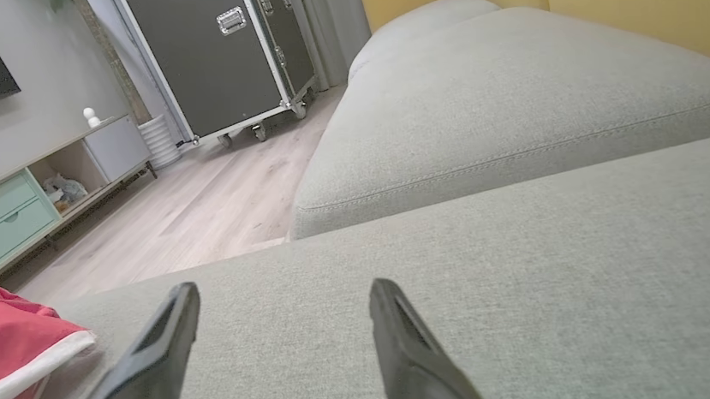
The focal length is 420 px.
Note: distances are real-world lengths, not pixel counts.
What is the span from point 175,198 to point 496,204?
2.171 metres

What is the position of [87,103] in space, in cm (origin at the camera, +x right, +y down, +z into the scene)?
(-188.4, -70.2, 283.9)

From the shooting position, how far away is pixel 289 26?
9.789ft

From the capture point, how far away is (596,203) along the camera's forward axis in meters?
0.315

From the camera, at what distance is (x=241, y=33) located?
2405mm

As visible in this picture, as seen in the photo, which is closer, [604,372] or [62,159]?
[604,372]

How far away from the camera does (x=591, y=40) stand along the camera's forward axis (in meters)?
0.731

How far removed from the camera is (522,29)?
95.6 cm

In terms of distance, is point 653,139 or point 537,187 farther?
point 653,139

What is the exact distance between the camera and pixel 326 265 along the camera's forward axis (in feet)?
1.098

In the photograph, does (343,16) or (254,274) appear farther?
(343,16)

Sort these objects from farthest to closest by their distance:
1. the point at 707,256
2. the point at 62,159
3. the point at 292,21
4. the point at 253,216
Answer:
the point at 292,21 > the point at 62,159 > the point at 253,216 > the point at 707,256

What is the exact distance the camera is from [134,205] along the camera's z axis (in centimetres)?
243.4

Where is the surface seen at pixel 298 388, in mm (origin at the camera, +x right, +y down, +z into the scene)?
(-29, 101, 215)

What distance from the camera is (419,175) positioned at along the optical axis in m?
0.550

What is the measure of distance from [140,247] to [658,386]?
184.8cm

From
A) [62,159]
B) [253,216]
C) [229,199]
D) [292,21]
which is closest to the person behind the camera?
[253,216]

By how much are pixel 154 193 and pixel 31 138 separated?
0.814m

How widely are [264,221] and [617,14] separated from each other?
3.503 feet

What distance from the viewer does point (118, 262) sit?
1.628 meters

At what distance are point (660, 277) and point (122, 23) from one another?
4001mm

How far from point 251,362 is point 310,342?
0.039 metres

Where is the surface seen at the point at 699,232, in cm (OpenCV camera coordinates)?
(18.4, 1.9, 25.6)
